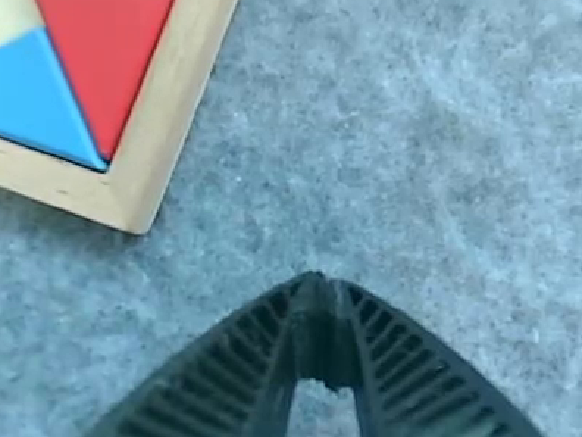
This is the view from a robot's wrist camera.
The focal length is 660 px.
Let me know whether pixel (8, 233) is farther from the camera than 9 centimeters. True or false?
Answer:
true
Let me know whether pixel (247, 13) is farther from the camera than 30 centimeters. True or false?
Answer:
false
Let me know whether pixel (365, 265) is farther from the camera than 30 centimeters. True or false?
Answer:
false
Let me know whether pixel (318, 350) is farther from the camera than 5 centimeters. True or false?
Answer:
true
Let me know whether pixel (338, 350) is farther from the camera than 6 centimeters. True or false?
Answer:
true
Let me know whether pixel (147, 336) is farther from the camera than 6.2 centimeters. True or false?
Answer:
true
